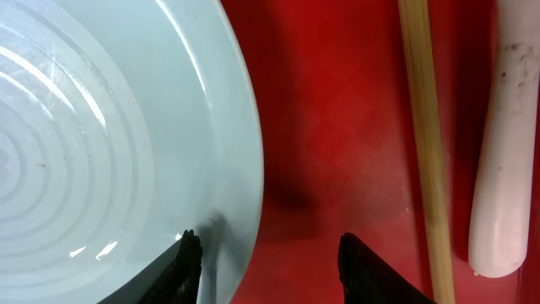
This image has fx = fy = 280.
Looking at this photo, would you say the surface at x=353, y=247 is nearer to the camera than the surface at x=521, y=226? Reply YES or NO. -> YES
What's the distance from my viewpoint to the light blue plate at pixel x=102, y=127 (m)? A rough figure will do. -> 0.09
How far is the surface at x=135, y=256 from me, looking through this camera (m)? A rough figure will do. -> 0.10
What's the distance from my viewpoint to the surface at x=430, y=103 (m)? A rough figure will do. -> 0.09
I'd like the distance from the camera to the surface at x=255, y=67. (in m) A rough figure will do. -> 0.09
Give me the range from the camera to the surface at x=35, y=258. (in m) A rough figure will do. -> 0.10
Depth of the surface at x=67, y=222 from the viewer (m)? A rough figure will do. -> 0.10
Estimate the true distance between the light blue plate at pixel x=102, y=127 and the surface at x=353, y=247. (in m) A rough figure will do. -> 0.09
